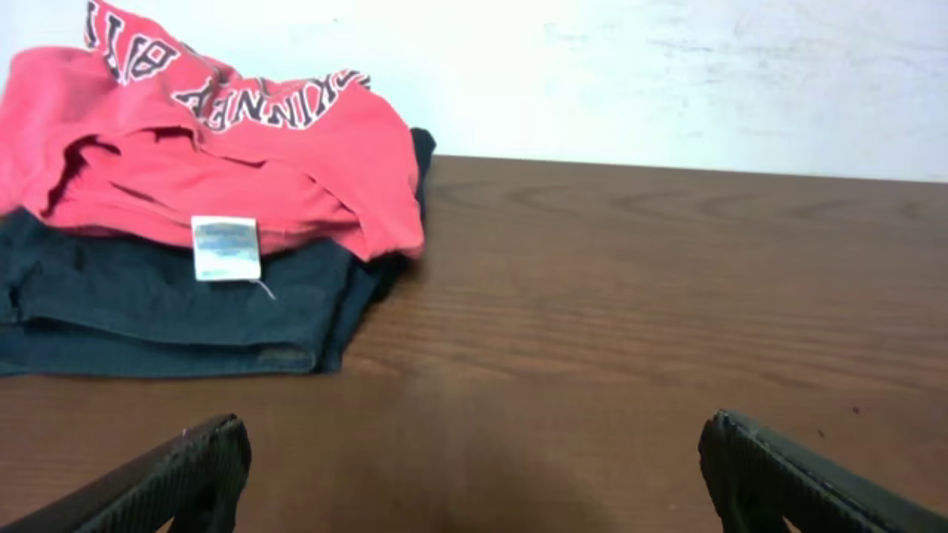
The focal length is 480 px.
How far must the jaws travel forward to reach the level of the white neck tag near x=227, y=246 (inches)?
6.8 in forward.
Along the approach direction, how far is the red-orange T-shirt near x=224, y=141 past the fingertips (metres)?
Roughly 0.255 m ahead of the tips.
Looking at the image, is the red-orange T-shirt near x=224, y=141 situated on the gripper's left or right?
Should be left.
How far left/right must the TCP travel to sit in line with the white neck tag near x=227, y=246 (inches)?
Something like 5.4 in left.
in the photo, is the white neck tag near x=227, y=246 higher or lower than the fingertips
The white neck tag near x=227, y=246 is higher in the photo.
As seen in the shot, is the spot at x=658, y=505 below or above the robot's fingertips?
The spot at x=658, y=505 appears below the robot's fingertips in the shot.
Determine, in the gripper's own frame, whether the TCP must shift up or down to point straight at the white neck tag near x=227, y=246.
Move the gripper down.
